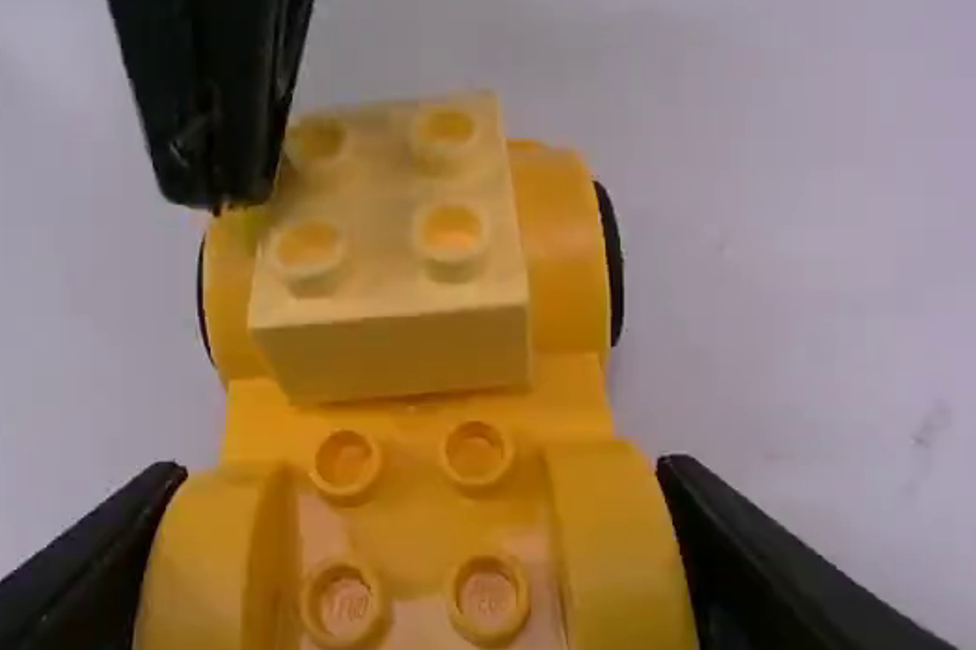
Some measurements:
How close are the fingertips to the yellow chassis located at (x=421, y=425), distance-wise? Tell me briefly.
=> From the fingertips, the distance to the yellow chassis located at (x=421, y=425) comes to 1.0 centimeters.
